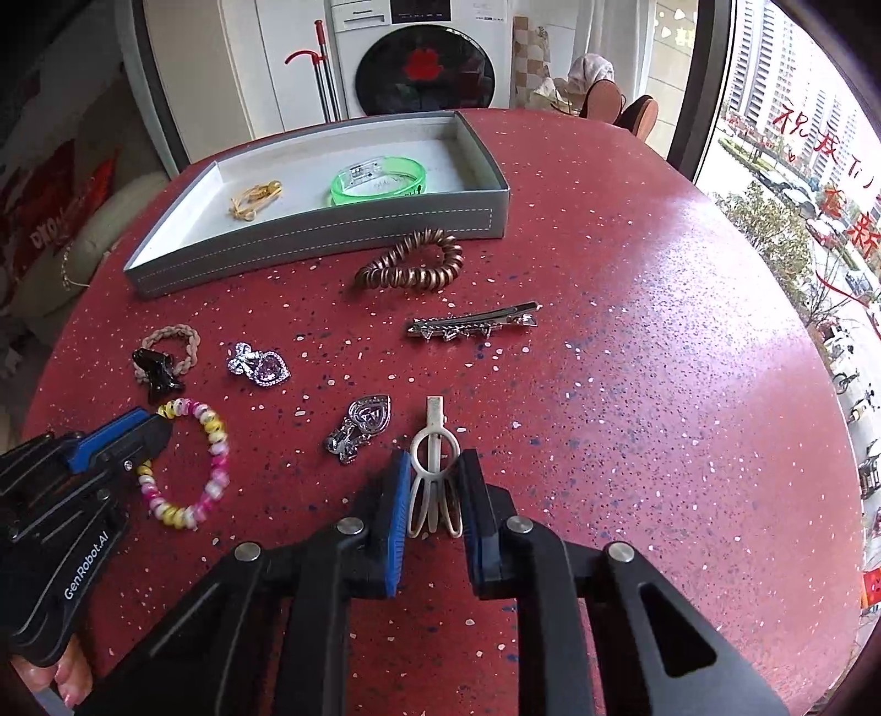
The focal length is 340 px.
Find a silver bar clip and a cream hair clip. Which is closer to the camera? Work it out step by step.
Silver bar clip: at (473, 324), depth ≈ 16.2 cm
Cream hair clip: at (433, 467), depth ≈ 12.7 cm
Compare the depths: 12.7 < 16.2
Closer: cream hair clip
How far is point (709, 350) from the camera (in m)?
0.16
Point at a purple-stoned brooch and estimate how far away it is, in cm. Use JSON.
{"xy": [259, 364], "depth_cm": 15.4}
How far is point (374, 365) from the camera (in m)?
0.16
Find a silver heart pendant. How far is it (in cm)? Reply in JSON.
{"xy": [361, 426], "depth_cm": 13.8}
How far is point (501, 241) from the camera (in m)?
0.21
